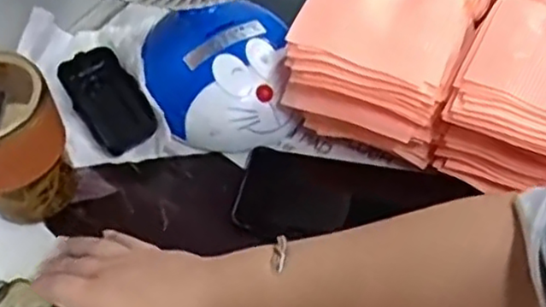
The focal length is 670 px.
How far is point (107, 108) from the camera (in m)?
0.553
